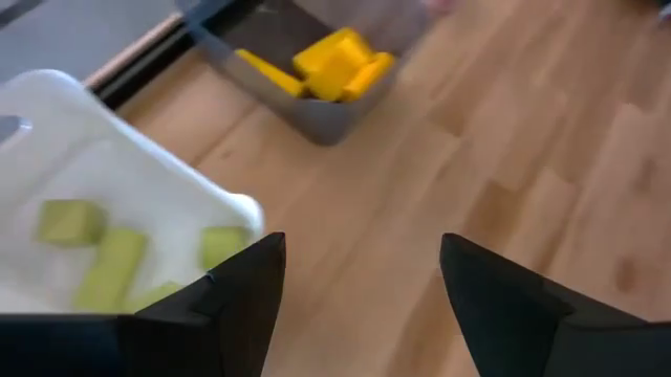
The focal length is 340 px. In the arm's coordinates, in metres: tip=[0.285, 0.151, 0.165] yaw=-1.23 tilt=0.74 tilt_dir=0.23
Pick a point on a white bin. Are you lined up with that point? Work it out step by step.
White bin: at (127, 179)
Going straight down, the gripper lands at: (328, 298)
Offset right in the picture: about -0.170 m
Offset up in the picture: about 0.092 m
Picture right, in the arm's axes = (cos(yaw), sin(yaw)) = (cos(-1.23), sin(-1.23)) = (0.334, -0.942)
Picture up, in the arm's axes = (-sin(yaw), cos(yaw)) = (0.942, 0.334)
Move = offset right * picture right + offset up * picture up = -0.170 * (0.334, -0.942) + 0.092 * (0.942, 0.334) = (0.030, 0.191) m
Target = tip + move = (0.285, 0.151) + (0.030, 0.191) = (0.315, 0.342) m
Length of the move = sqrt(0.030^2 + 0.191^2) = 0.193 m
Lined up (within 0.02 m)? 0.193 >= 0.02, so no
